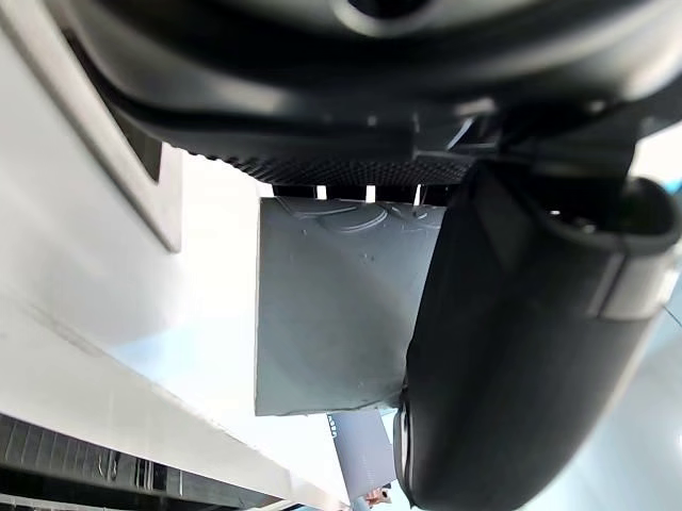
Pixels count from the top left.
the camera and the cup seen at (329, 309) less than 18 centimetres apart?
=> yep
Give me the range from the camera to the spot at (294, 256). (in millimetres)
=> around 91 millimetres
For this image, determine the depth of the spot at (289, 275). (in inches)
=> around 3.5 inches
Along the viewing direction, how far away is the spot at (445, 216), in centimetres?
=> around 6.4 centimetres
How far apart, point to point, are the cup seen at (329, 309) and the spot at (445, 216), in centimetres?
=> around 4.4 centimetres
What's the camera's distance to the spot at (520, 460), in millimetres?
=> around 61 millimetres
